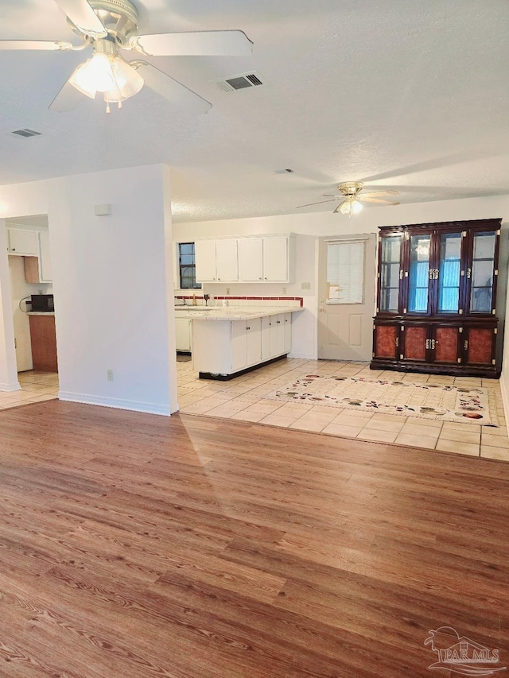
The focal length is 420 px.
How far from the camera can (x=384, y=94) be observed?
8.48 ft

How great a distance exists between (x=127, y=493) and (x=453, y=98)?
10.6 ft

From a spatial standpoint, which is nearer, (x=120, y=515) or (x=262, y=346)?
(x=120, y=515)

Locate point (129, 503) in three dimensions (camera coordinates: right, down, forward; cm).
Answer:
(-76, 100, 258)

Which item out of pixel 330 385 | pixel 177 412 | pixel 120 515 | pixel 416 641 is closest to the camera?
pixel 416 641

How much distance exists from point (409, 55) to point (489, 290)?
14.3 feet

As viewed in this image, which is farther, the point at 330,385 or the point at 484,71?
the point at 330,385

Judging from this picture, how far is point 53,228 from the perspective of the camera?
4.73 m

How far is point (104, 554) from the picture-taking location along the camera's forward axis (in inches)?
82.4

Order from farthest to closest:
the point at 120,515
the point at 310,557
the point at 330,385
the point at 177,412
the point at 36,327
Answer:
the point at 36,327 > the point at 330,385 > the point at 177,412 > the point at 120,515 > the point at 310,557

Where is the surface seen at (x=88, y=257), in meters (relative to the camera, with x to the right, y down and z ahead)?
(-1.78, -0.87, 4.55)

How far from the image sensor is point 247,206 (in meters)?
6.31

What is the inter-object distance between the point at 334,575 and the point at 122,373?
3247 millimetres

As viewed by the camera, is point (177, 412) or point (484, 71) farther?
point (177, 412)

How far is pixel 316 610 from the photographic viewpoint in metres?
1.71

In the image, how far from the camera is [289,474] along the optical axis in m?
2.95

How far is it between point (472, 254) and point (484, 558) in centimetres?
467

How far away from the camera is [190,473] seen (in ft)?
9.80

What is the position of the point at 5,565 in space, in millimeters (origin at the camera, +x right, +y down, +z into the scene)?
(-1182, 1075, 2010)

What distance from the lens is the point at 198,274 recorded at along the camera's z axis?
7746 millimetres

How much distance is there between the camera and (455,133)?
3.25 meters

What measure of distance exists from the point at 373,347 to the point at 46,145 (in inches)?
194

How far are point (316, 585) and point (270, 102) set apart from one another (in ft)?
8.93
